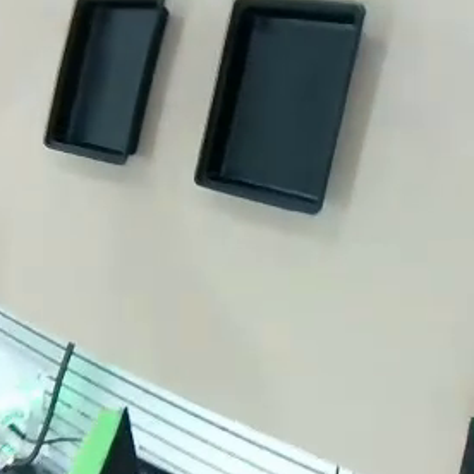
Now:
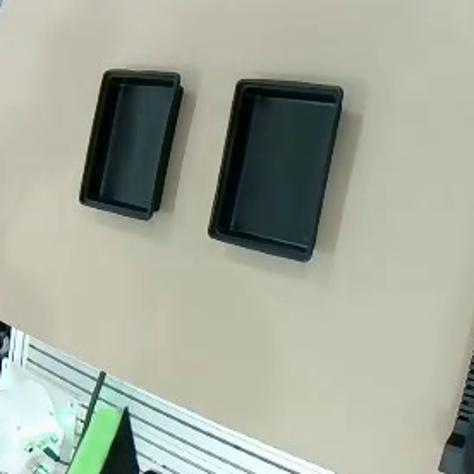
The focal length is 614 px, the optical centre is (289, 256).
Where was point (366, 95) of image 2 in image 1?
[391, 15]
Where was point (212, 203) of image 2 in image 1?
[199, 145]
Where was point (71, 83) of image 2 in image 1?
[41, 11]
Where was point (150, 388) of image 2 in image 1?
[126, 366]
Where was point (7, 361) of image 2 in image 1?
out of view
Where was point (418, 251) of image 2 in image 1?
[452, 205]
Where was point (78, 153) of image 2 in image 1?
[46, 90]
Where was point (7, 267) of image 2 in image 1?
out of view
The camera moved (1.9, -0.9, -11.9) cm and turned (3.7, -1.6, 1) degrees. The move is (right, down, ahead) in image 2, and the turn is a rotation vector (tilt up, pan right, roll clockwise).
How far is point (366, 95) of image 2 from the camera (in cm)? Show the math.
In image 1: (391, 15)
Lens distortion: too large to triangulate
Depth by eye ≈ 64.7 cm
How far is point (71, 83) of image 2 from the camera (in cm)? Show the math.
In image 1: (41, 11)
Lens distortion: too large to triangulate
Depth by eye ≈ 87.7 cm
